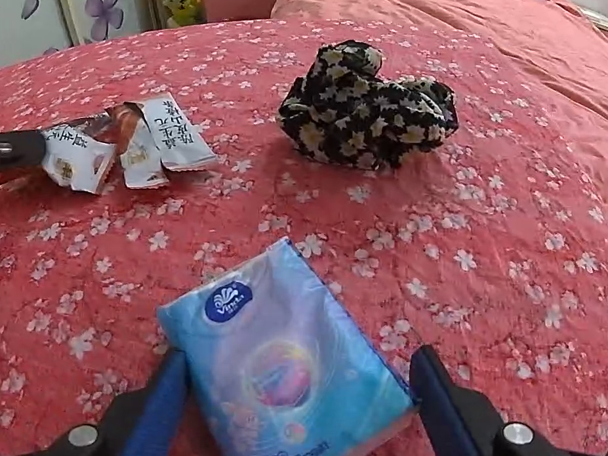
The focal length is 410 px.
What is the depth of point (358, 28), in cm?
32.8
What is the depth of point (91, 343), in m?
0.14
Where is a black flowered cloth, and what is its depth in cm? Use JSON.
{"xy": [342, 115], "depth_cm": 16.5}
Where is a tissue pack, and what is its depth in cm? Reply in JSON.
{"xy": [295, 393], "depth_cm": 10.5}
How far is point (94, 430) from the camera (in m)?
0.07
